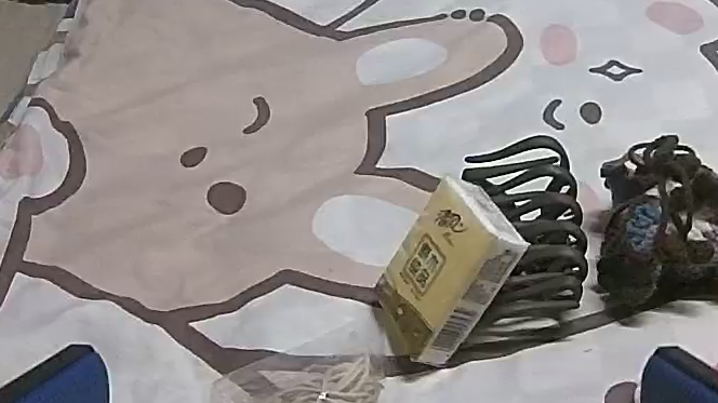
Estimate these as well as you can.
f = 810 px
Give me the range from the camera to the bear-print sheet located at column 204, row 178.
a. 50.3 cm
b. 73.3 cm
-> a
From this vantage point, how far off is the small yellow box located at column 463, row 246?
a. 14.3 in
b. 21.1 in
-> a
